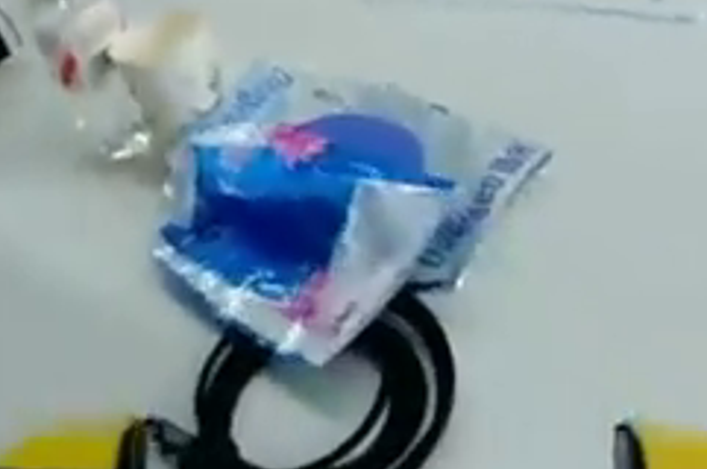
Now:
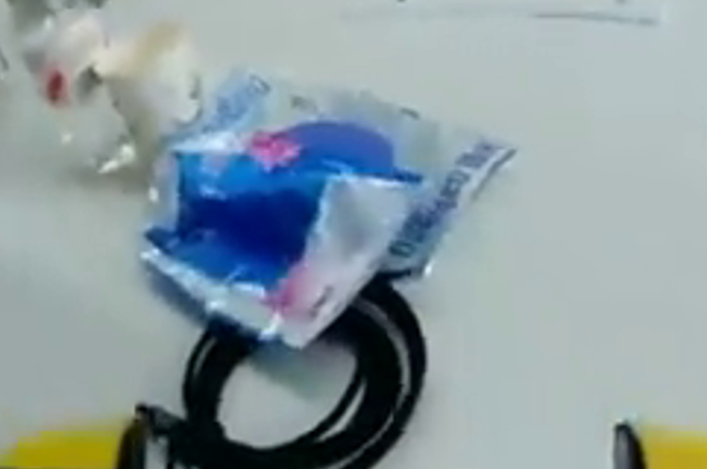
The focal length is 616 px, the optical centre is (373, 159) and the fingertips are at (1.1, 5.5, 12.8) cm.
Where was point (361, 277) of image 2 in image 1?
[388, 289]
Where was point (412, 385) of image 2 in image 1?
[438, 406]
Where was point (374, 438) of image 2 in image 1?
[397, 461]
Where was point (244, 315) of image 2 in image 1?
[262, 324]
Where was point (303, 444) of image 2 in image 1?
[322, 467]
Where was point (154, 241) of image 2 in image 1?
[167, 238]
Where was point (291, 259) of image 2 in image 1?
[314, 268]
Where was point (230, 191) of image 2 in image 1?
[251, 192]
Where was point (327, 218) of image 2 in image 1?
[354, 227]
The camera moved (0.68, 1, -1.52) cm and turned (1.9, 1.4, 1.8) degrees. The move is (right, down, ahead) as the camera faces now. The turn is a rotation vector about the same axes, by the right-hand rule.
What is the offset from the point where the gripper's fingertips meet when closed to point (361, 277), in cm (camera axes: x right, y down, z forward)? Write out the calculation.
Match in image 1: (388, 289)
Lens distortion: small
Corrected for the turn = (388, 289) rotated by (-1.9, -1.4, -1.8) degrees = (377, 310)
Disparity in y = 310 − 277 = 33 px
Pixels from centre = 310 − 159 = 151 px
Depth = (focal length × move down − pixels from centre × move ahead) ÷ disparity = (616 × 1 − 151 × (-1.52)) ÷ 33 = (616 − (-229.52)) ÷ 33 = 845.52 ÷ 33 = 25.6 cm
Right of the camera = (x − centre x) × depth ÷ focal length = (361 − 373) × 25.6 ÷ 616 = -0.5 cm
Down from the camera = (y − centre y) × depth ÷ focal length = (277 − 159) × 25.6 ÷ 616 = 4.9 cm
From the fingertips = (right, down, depth) − fingertips = (-0.5, 4.9, 25.6) − (1.1, 5.5, 12.8) = (-1.6, -0.6, 12.8) cm
Between the fingers? no
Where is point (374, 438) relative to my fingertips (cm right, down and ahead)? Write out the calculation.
Match in image 1: (397, 461)
Lens distortion: too large to triangulate
Depth ≈ 21.1 cm
Right of the camera ≈ 0.0 cm
Down from the camera ≈ 10.3 cm
From the fingertips = (right, down, depth) − fingertips = (0.0, 10.3, 21.1) − (1.1, 5.5, 12.8) = (-1.1, 4.8, 8.3) cm
Between the fingers? no
